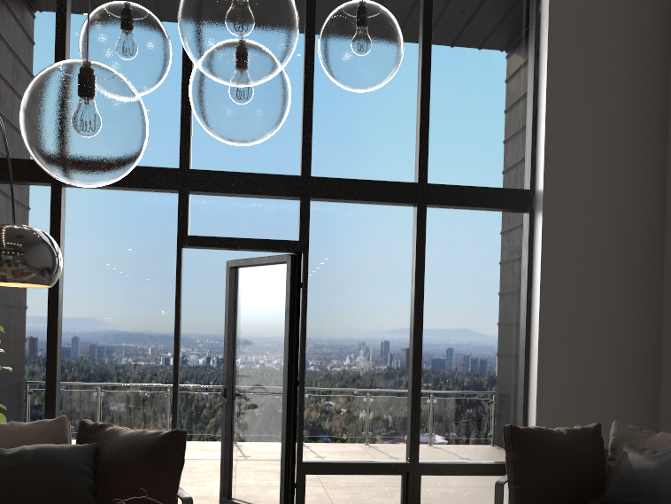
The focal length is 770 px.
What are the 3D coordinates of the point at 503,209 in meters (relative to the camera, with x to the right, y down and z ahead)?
(1.25, -0.31, 5.84)

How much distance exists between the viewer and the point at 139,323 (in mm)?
5511

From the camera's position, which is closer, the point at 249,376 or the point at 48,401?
the point at 48,401

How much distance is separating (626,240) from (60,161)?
198 inches

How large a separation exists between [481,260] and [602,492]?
6.62 ft

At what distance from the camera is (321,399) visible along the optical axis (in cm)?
560

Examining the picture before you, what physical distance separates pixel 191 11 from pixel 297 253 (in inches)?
165

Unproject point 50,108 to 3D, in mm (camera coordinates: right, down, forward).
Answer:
(-514, -254, 1451)

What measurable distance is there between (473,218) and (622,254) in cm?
113

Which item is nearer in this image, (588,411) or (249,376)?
(588,411)

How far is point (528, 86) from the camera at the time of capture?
6050 mm

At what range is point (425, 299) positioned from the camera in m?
5.78

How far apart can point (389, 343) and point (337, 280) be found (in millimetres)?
601

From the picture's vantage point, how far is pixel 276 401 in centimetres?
570

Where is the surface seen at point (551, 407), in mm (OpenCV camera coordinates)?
(1578, 1124, 5525)

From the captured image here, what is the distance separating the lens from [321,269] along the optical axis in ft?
18.7

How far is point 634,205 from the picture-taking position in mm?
5774

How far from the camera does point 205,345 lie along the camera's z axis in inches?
890

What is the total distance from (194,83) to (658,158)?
4847 mm

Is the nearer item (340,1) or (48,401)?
(48,401)

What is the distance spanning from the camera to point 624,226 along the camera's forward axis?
226 inches
